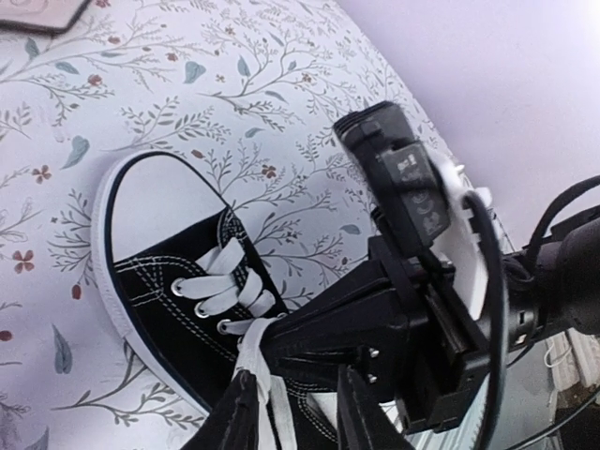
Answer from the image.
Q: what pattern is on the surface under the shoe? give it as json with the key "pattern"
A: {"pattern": "floral"}
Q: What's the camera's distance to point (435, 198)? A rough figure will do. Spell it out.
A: four inches
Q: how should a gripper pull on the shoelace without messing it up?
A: grip it firmly, pull gently
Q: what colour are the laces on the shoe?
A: white
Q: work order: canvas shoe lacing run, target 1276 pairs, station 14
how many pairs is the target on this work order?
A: 1276 pairs
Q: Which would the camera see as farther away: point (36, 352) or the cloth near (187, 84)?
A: the cloth near (187, 84)
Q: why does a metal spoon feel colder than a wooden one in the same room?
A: metal conducts heat away from your hand faster than wood does.
